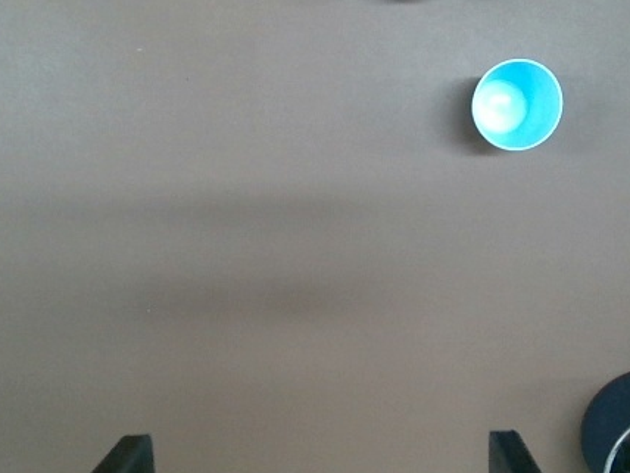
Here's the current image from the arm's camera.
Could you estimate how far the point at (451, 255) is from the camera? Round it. Around 59 centimetres.
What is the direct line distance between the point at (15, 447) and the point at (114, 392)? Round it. Around 15 centimetres.
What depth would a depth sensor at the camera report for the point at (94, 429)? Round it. Around 69 centimetres.
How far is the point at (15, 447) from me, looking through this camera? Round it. Around 71 centimetres.
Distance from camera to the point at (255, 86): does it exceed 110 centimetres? No.
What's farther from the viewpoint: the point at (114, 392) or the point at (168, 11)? The point at (114, 392).
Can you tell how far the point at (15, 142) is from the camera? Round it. Around 63 centimetres.
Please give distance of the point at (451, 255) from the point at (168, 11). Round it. Around 38 centimetres.
